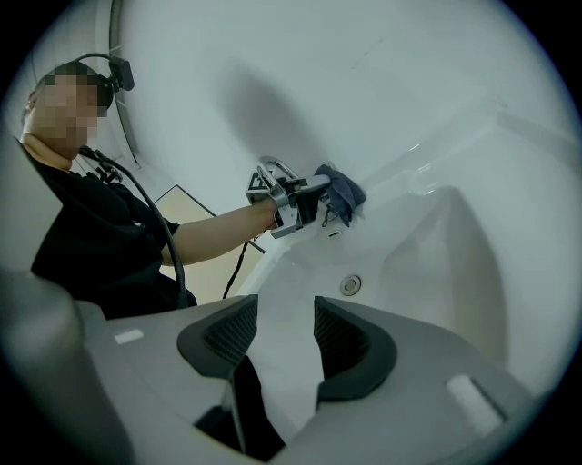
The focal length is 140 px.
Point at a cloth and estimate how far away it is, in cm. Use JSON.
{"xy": [342, 192], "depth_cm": 29.0}
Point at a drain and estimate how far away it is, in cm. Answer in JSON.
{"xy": [350, 283], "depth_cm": 36.3}
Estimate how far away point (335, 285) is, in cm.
40.0
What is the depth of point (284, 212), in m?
0.291
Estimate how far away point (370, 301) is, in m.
0.285
